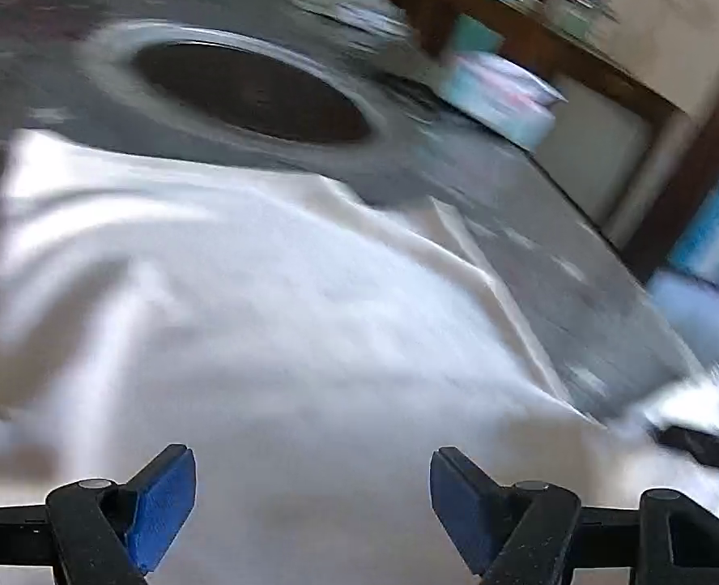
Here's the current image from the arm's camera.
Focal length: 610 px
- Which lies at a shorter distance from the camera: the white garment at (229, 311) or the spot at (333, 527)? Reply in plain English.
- Out of the white garment at (229, 311) and the spot at (333, 527), closest to the camera is the spot at (333, 527).
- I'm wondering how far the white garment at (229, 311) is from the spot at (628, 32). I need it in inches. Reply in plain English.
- The spot at (628, 32) and the white garment at (229, 311) are 103.1 inches apart.
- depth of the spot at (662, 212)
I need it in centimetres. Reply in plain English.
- The camera is separated from the spot at (662, 212) by 217.1 centimetres.
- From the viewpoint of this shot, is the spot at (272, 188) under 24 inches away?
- Yes
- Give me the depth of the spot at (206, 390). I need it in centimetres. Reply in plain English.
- The distance between the lens and the spot at (206, 390) is 22.0 centimetres.
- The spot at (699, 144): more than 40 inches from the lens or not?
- Yes
